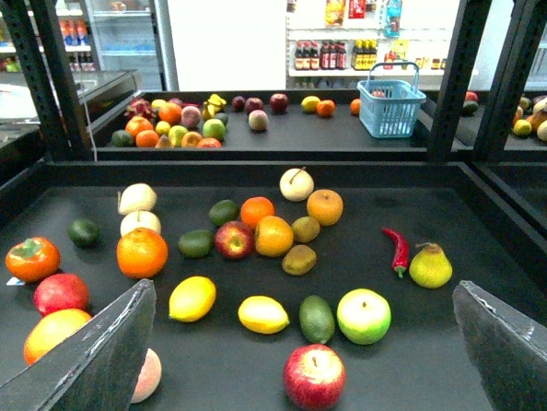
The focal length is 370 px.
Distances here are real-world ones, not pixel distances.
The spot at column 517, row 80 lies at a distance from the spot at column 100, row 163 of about 116.8 cm.
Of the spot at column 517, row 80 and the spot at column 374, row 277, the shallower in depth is the spot at column 374, row 277.
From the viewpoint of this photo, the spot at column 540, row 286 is 69.7 cm away.
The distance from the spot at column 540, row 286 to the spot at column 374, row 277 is 31.4 cm.
